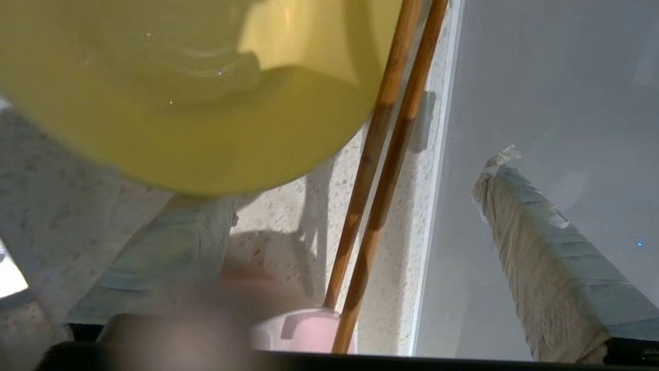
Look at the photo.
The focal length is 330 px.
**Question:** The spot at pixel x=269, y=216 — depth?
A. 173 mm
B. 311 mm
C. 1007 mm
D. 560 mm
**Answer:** A. 173 mm

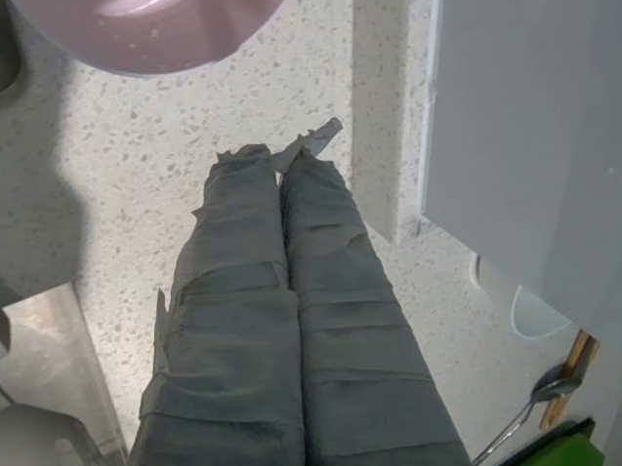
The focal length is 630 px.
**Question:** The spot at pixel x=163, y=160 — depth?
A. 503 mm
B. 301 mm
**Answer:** B. 301 mm

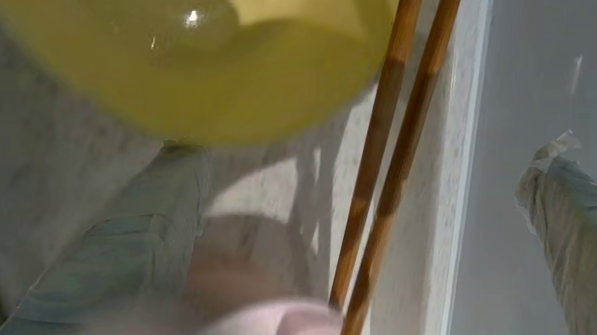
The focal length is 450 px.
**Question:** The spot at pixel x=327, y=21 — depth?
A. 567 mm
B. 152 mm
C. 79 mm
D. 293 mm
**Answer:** B. 152 mm

